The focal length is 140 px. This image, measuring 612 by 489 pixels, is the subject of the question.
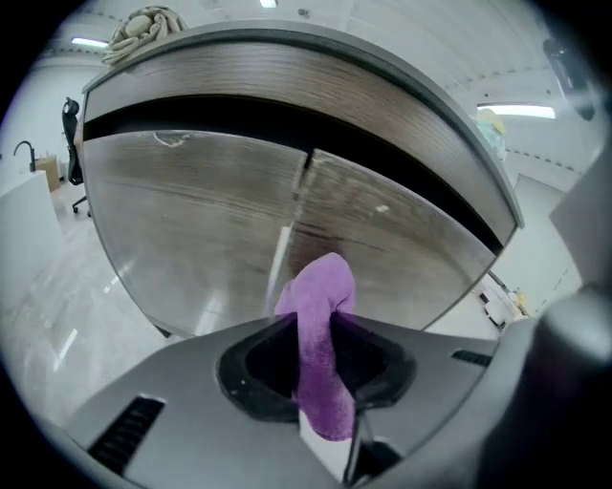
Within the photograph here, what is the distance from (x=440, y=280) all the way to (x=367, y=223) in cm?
17.4

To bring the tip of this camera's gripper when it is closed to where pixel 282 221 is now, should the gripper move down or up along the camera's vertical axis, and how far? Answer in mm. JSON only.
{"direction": "up", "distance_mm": 74}

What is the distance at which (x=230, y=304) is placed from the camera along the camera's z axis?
0.20 metres

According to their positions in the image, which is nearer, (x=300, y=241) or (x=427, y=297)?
(x=300, y=241)

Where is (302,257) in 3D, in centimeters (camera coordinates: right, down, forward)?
(-0.6, 1.4, 14.9)

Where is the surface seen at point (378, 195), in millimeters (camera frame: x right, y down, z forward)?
(60, -42, 113)

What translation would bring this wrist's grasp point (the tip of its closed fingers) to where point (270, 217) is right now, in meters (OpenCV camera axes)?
(-0.042, -0.077, 0.014)

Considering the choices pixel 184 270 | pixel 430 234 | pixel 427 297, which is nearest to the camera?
pixel 430 234

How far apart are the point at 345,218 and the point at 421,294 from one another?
192 millimetres

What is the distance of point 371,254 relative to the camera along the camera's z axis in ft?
0.48

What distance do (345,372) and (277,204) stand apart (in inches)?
5.28

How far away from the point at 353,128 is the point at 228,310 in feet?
0.93

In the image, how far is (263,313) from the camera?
0.21 meters

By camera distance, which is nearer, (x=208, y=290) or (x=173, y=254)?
(x=173, y=254)

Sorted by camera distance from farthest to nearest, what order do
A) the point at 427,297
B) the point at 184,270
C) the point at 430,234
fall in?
the point at 427,297 → the point at 184,270 → the point at 430,234

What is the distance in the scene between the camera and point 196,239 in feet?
0.44

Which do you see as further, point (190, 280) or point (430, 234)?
point (190, 280)

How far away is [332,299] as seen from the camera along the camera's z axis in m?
0.10

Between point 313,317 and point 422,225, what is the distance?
13.9 cm

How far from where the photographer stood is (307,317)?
0.282 ft

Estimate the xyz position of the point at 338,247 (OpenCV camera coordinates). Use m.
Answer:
(0.031, 0.004, 0.143)

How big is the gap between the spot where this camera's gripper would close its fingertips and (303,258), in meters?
0.06

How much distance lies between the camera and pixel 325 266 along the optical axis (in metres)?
0.10

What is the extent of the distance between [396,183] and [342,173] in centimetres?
4.8

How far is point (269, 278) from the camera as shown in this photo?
0.17 meters

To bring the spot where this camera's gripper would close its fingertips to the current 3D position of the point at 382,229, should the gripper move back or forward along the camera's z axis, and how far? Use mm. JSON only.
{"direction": "forward", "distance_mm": 21}

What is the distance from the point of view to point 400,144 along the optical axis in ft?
0.28
